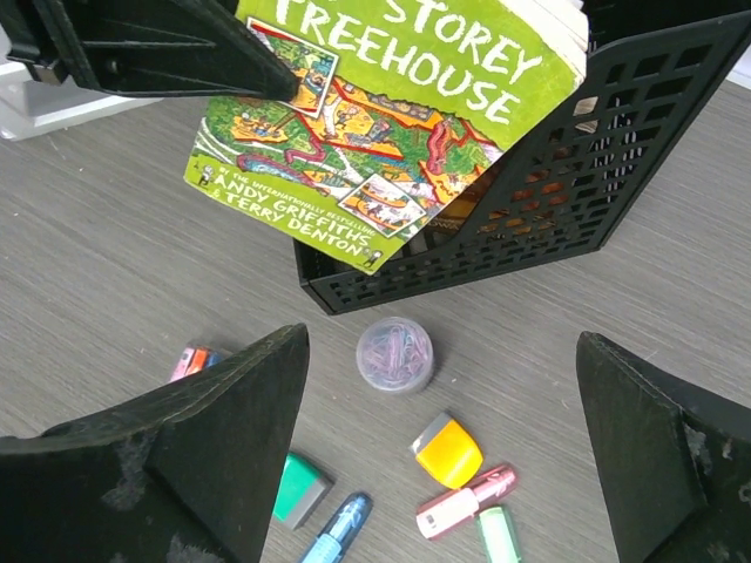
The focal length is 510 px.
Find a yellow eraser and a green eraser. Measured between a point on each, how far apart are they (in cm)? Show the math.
Yellow eraser: pixel (444, 448), depth: about 40.0 cm
Green eraser: pixel (305, 486), depth: about 39.5 cm
Gap across the image: about 11.2 cm
Depth gap = 40.0 - 39.5 = 0.5 cm
Total distance = sqrt(gap across the image^2 + depth gap^2) = sqrt(11.2^2 + 0.5^2) = 11.2 cm
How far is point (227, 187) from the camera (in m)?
0.29
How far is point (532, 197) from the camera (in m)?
0.34
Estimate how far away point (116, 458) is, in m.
0.07
